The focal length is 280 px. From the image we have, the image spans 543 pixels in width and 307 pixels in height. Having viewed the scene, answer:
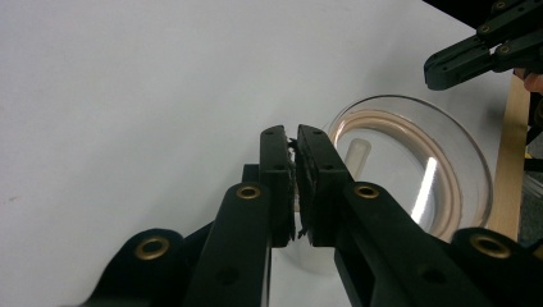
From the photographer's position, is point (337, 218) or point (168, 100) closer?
point (337, 218)

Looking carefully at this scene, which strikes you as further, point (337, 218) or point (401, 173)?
point (401, 173)

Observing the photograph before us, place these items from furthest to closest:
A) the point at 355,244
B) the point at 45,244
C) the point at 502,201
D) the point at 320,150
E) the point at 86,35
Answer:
the point at 502,201, the point at 86,35, the point at 45,244, the point at 320,150, the point at 355,244

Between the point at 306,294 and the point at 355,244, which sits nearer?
the point at 355,244

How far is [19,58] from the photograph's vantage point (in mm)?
218

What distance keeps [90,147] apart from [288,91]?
17.1cm

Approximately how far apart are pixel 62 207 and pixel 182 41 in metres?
0.174

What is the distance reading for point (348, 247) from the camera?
0.248 ft

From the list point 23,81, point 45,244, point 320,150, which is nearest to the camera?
point 320,150

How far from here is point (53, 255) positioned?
0.166 m

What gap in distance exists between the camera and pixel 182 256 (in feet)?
0.198

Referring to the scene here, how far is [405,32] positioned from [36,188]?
0.409 metres

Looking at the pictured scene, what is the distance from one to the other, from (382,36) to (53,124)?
13.72 inches

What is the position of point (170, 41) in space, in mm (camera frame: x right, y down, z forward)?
(-95, -106, 261)

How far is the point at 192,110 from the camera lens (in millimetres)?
233

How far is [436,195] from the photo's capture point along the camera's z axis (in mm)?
143

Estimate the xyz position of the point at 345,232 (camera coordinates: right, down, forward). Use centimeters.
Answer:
(2.1, 2.2, 7.8)

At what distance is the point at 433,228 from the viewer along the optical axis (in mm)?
128

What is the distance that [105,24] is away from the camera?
0.252 m

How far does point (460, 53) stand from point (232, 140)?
19.0cm

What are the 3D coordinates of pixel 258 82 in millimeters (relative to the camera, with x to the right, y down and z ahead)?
(-13, -67, 263)

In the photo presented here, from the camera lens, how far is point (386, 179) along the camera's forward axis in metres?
0.246

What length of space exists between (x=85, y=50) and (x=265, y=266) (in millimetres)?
265
